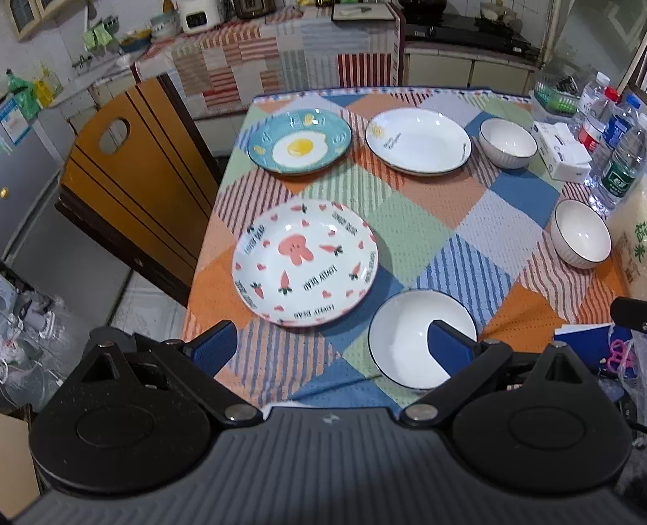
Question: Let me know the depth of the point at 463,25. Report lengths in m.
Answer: 1.089 m.

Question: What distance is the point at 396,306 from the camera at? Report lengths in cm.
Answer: 34.7 cm.

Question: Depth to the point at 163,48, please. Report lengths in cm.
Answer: 115.8 cm.

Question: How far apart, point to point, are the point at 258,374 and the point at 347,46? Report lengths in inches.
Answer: 53.6 in.

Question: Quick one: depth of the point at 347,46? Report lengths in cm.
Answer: 113.3 cm.

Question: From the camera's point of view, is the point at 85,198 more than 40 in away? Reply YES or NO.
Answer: NO.

